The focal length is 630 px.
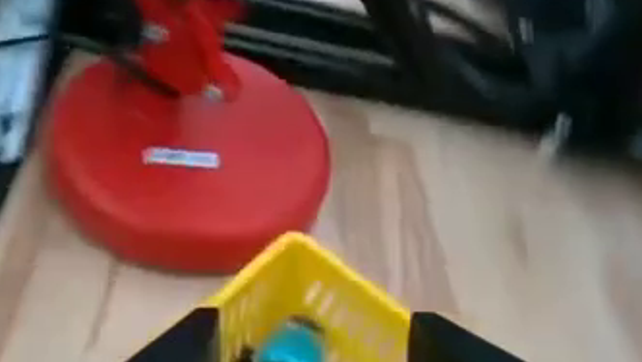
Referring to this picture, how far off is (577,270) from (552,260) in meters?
0.014

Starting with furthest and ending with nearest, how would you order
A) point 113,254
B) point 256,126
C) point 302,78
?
point 302,78 → point 256,126 → point 113,254

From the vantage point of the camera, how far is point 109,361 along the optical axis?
0.244 meters

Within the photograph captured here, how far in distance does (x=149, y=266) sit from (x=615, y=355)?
238 mm

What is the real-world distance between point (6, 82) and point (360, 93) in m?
0.213

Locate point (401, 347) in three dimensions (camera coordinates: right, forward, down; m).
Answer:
(0.030, 0.237, 0.063)

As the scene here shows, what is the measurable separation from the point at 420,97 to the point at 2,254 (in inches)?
10.55

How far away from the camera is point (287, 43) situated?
40.8 cm

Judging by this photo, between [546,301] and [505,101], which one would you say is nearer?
[546,301]

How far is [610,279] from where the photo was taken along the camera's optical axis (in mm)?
364

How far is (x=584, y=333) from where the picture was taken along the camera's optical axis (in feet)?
1.084

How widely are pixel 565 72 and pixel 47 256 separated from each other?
0.351 m

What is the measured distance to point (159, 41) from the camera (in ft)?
0.915

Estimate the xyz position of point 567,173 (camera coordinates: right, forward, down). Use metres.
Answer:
(0.156, 0.420, -0.004)

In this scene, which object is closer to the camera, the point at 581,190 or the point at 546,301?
the point at 546,301

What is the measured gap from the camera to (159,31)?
27.6 cm

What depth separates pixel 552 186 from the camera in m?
0.406

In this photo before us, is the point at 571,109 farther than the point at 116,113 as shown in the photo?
Yes

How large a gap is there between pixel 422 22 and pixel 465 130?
79mm

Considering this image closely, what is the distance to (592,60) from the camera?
1.431 feet

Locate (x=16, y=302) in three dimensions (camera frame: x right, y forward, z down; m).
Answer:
(-0.129, 0.249, 0.051)

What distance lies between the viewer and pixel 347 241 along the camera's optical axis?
32.8cm

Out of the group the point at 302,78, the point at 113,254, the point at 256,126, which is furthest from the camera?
the point at 302,78
